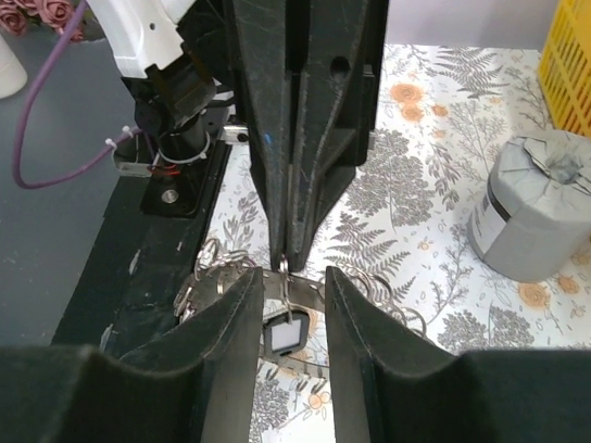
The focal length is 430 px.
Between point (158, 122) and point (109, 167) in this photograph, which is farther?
point (109, 167)

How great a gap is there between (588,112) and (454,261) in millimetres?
219

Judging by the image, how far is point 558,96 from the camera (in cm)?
53.1

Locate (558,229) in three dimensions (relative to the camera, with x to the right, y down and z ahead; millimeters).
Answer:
(222, 7, 357)

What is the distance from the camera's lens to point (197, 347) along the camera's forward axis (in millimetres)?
78

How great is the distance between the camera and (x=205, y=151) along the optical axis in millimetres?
537

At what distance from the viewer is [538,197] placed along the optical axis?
1.169ft

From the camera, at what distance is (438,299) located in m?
0.43

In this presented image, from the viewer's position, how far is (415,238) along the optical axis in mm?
470

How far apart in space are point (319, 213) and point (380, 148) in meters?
0.38

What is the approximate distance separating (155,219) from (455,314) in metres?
0.34

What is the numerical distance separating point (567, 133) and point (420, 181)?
16.2 cm

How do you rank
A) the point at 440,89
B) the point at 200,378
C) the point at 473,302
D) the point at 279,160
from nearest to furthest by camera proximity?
the point at 200,378
the point at 279,160
the point at 473,302
the point at 440,89

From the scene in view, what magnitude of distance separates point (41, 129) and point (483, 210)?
1.924ft

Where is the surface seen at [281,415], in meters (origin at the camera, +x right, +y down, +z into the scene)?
(-0.012, 0.171, 0.375)

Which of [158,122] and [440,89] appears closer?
[158,122]

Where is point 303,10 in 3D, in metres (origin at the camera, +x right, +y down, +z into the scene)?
(0.003, -0.083, 0.167)

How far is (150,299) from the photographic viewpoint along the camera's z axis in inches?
17.53

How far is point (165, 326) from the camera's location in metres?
0.43

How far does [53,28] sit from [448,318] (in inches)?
29.16

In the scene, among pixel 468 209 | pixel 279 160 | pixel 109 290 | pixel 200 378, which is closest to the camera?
pixel 200 378

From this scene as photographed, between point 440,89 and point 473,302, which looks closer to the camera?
point 473,302

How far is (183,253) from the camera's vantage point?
47.4 centimetres
